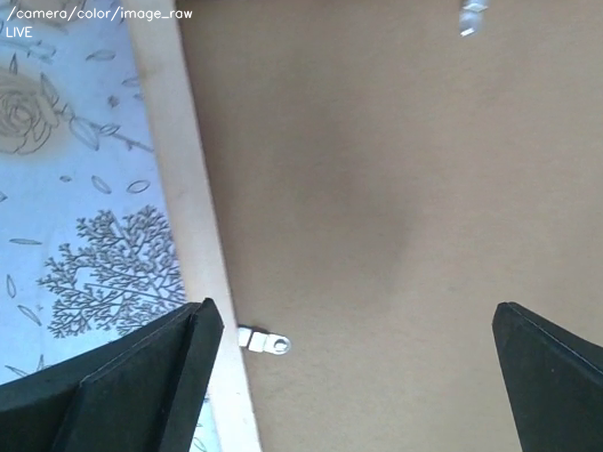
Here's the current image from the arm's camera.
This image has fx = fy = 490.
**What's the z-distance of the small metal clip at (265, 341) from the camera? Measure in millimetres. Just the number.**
201

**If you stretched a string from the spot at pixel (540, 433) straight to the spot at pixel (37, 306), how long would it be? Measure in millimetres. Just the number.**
171

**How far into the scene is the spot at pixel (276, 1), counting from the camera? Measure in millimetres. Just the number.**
180

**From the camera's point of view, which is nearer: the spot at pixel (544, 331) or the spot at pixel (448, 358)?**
spot at pixel (544, 331)

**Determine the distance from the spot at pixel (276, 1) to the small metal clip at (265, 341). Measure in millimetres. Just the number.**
129

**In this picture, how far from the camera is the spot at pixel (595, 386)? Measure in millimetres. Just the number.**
79

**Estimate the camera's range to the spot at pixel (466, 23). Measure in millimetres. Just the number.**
196

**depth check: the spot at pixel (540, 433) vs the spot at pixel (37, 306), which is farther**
spot at pixel (37, 306)

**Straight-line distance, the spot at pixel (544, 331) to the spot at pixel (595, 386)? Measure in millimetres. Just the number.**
28

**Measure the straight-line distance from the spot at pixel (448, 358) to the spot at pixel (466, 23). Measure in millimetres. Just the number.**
147

